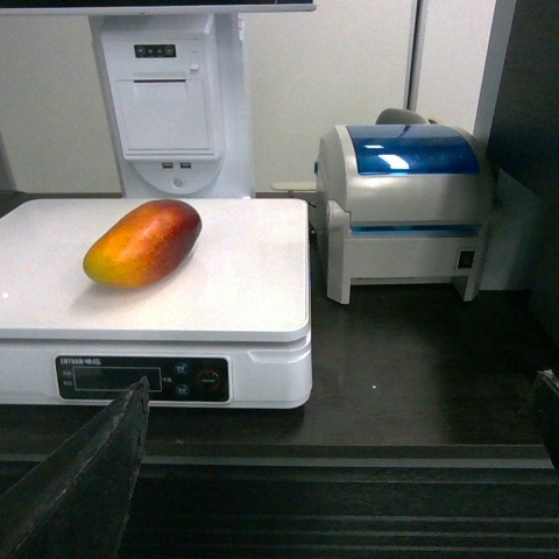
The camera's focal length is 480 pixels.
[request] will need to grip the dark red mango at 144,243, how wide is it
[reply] roughly 5.9 cm
